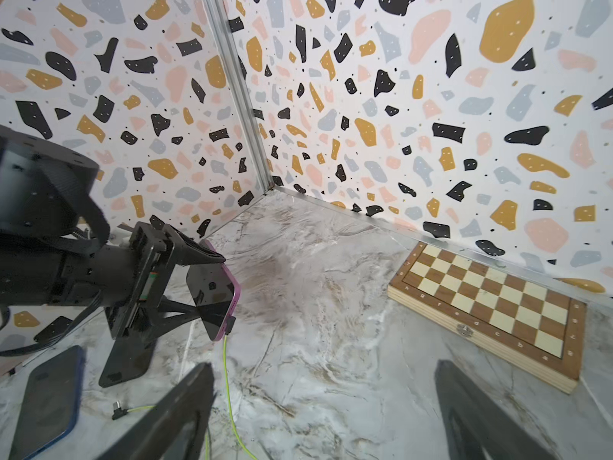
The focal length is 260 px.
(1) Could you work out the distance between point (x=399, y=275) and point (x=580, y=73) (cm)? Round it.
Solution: 33cm
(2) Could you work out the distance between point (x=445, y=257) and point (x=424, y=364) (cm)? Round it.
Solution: 18cm
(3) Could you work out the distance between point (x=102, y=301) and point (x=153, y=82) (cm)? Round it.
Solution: 50cm
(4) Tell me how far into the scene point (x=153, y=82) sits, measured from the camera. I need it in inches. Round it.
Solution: 23in
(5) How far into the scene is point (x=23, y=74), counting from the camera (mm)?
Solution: 455mm
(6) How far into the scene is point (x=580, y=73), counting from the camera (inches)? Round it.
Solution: 11in
